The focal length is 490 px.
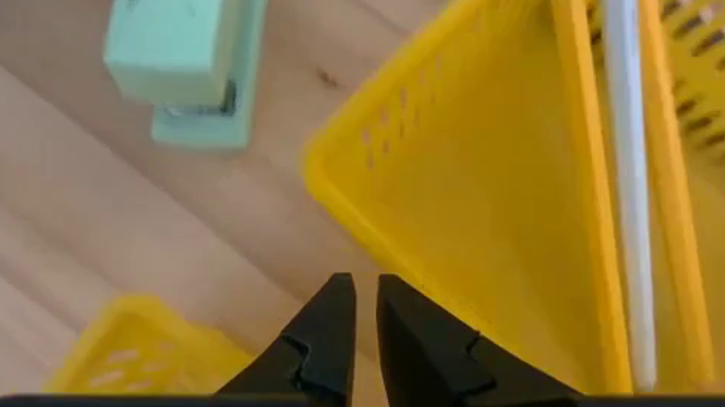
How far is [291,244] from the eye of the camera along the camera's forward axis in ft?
0.54

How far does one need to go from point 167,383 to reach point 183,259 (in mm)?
40

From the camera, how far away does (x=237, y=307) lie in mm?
161

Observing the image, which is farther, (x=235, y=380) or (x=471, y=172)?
(x=471, y=172)

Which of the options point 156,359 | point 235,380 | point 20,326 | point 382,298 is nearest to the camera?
point 235,380

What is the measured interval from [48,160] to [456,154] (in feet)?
0.46

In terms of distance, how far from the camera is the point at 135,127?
0.17 meters

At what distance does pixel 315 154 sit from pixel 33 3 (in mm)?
133

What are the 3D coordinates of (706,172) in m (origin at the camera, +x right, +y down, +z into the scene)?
(0.114, -0.010, 0.170)

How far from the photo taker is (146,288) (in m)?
0.16

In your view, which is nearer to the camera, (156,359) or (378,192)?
(156,359)

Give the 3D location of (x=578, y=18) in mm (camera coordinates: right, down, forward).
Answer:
(52, -45, 122)

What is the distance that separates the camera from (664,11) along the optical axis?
0.14m

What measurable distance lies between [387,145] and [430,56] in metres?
0.03

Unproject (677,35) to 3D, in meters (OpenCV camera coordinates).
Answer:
(0.088, -0.047, 0.143)

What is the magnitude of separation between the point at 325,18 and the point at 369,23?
0.051 feet

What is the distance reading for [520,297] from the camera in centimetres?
16.4

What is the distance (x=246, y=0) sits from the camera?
16.0cm

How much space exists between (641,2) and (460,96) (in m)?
0.06

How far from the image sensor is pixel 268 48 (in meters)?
0.17

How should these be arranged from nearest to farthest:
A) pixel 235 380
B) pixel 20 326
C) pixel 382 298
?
pixel 235 380, pixel 382 298, pixel 20 326

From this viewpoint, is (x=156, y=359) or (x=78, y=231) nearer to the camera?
(x=156, y=359)

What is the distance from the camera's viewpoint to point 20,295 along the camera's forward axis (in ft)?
0.51
